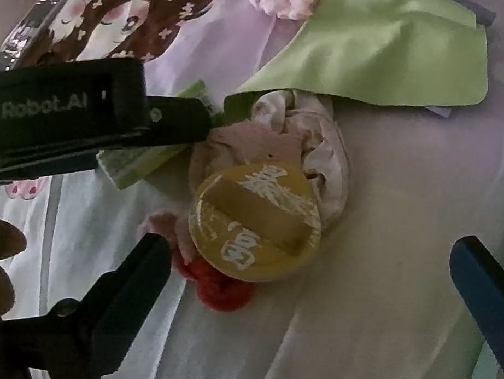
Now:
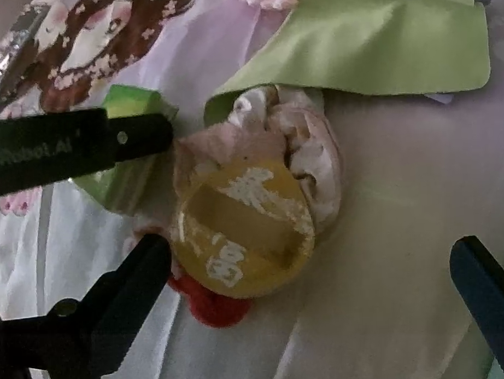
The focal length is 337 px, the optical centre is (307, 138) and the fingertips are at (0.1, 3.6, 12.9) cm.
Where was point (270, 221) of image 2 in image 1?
[282, 214]
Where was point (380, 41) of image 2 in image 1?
[387, 56]
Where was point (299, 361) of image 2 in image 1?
[297, 347]
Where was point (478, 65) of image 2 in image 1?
[476, 83]
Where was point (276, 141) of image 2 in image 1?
[295, 142]
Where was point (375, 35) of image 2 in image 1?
[382, 50]
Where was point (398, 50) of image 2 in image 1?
[403, 65]
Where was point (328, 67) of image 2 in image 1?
[338, 77]
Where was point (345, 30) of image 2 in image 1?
[355, 44]
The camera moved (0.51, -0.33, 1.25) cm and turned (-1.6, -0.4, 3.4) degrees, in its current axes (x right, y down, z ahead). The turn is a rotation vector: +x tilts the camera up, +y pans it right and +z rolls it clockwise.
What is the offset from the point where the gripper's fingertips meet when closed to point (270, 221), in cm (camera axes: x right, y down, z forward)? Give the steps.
Match in image 1: (282, 214)
Lens distortion: small
Corrected for the turn = (282, 214) rotated by (1.6, 0.4, -3.4) degrees = (289, 205)
Shift in x = 289 - 270 = 19 px
Pixels from centre = 289 - 307 = -18 px
Depth = (focal length * move right - pixels from centre * move ahead) / shift = (337 * 0.51 - (-18) * 1.25) / 19 = (171.87 - (-22.5)) / 19 = 194.37 / 19 = 10.2 cm
Right of the camera = (x - centre x) * depth / focal length = (270 - 307) * 10.2 / 337 = -1.1 cm
Down from the camera = (y - centre y) * depth / focal length = (221 - 138) * 10.2 / 337 = 2.5 cm
Offset = (right, down, depth) - fingertips = (-1.1, 2.5, 10.2) - (0.1, 3.6, 12.9) = (-1.2, -1.1, -2.7) cm
Between the fingers? maybe
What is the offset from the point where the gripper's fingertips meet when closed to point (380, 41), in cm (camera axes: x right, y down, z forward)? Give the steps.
Match in image 1: (387, 56)
Lens distortion: small
Corrected for the turn = (387, 56) rotated by (1.6, 0.4, -3.4) degrees = (385, 41)
Shift in x = 385 - 380 = 5 px, too small to triangulate
Estimated depth ≈ 15.7 cm
Right of the camera ≈ 3.5 cm
Down from the camera ≈ -4.7 cm
Offset = (right, down, depth) - fingertips = (3.5, -4.7, 15.7) - (0.1, 3.6, 12.9) = (3.4, -8.3, 2.8) cm
Between the fingers? no
